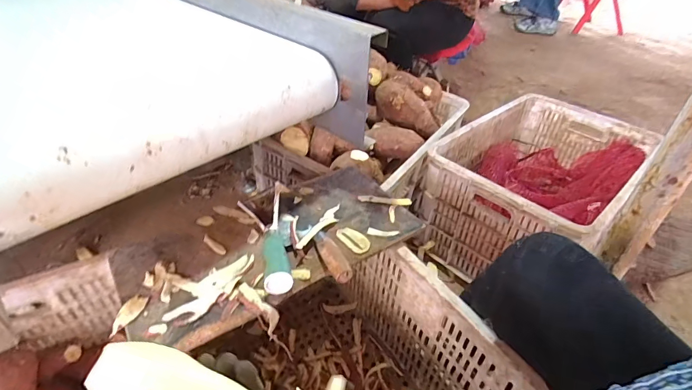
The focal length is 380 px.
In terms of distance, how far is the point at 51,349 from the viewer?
1.965 ft

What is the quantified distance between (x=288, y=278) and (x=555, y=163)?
0.939m

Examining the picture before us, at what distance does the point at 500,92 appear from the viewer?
66.60 inches

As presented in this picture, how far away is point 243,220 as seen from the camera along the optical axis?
62.6 centimetres

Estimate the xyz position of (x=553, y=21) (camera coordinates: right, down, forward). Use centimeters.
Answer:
(130.5, -109.2, 239.4)

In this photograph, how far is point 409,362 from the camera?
0.709 metres

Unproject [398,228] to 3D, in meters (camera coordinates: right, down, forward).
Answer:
(0.087, 0.055, 0.630)

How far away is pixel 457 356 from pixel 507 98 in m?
1.385

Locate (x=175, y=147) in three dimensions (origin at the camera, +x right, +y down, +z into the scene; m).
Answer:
(-0.208, -0.058, 0.465)

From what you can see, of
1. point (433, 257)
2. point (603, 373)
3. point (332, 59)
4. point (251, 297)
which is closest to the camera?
point (603, 373)

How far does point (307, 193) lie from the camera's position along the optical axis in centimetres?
69.0

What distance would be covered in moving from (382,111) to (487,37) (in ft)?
5.002

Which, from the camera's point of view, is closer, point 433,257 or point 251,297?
point 251,297

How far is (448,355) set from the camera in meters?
0.589

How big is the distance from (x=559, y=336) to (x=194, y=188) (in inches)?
38.48

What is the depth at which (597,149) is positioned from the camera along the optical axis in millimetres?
1046

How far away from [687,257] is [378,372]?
0.902 meters

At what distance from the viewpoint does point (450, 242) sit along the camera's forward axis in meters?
0.900

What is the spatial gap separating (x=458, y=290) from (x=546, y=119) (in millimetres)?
587

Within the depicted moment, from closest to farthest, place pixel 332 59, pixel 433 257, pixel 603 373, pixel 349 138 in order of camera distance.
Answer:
pixel 603 373 → pixel 332 59 → pixel 349 138 → pixel 433 257

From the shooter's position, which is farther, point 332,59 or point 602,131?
point 602,131

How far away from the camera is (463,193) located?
81.2 cm

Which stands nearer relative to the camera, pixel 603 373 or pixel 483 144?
pixel 603 373
